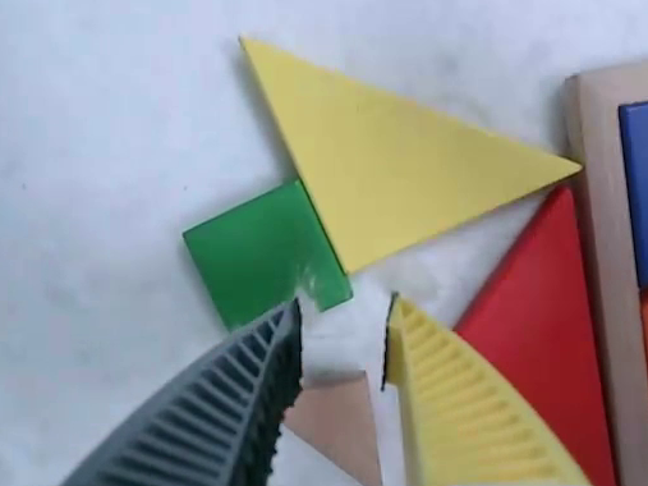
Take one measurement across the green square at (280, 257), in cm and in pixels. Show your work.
Actual size ~ 3.6 cm
Edge pixels: (208, 292), (326, 235)
Apparent size = sqrt((326 - 208)**2 + (292 - 235)**2) = 131 px
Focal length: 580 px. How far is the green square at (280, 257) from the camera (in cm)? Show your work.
Depth = focal length * actual size / apparent size = 580 * 3.6 / 131 = 15.9 cm
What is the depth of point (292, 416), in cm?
16.6
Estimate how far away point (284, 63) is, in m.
0.157
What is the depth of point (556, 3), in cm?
15.9
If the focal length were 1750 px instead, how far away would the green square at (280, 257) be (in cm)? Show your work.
Depth = focal length * actual size / apparent size = 1750 * 3.6 / 131 = 48.1 cm
